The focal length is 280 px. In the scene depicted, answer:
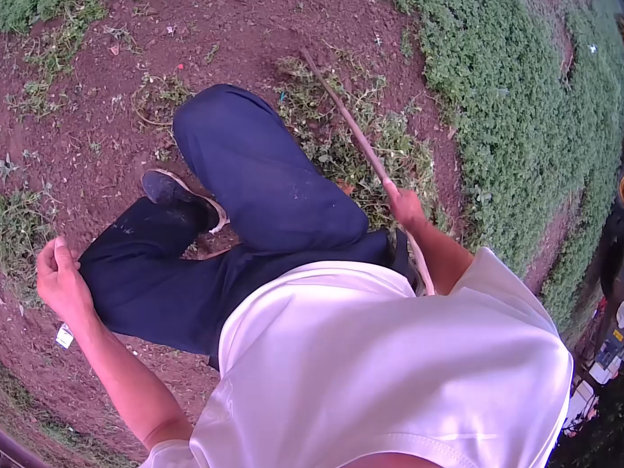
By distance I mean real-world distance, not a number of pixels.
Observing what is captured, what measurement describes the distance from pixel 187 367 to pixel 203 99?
1092mm

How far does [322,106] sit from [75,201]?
801 mm

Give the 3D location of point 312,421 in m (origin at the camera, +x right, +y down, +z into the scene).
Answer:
(0.004, 0.136, 0.166)

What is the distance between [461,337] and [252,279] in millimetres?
305

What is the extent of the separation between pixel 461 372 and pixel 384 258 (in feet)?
1.06

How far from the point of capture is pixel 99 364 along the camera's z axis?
253 millimetres

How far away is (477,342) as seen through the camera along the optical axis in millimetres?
168

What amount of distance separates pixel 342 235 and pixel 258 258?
0.460 feet

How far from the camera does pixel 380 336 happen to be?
0.22m

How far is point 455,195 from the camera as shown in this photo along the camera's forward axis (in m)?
1.01

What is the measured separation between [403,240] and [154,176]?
0.62 metres

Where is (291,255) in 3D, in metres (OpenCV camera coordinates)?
(-0.031, 0.032, 0.422)

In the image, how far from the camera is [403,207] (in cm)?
59.0

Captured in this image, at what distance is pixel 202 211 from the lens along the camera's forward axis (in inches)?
25.88

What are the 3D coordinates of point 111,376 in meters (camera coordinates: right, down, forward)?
(-0.272, 0.198, 0.266)

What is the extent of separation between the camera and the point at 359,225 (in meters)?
0.44

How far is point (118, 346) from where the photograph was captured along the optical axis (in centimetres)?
28.7

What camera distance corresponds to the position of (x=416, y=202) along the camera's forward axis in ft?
1.96
